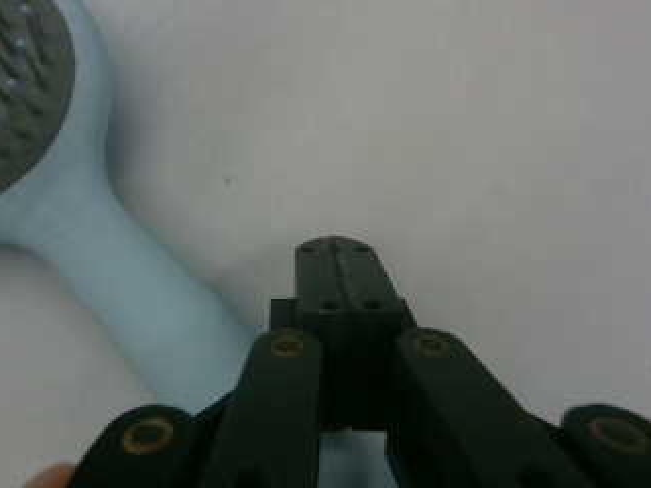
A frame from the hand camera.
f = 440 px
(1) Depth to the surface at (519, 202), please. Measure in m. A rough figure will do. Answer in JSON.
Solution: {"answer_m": 0.13}
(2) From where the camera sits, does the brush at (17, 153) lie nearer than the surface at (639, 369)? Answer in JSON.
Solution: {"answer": true}
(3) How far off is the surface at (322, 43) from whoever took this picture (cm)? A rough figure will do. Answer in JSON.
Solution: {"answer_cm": 13}
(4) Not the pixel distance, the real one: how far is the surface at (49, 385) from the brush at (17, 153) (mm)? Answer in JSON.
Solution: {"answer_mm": 58}
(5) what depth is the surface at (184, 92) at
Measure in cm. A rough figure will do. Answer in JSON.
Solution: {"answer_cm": 12}
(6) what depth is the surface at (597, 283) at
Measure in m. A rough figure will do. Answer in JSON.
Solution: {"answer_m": 0.13}
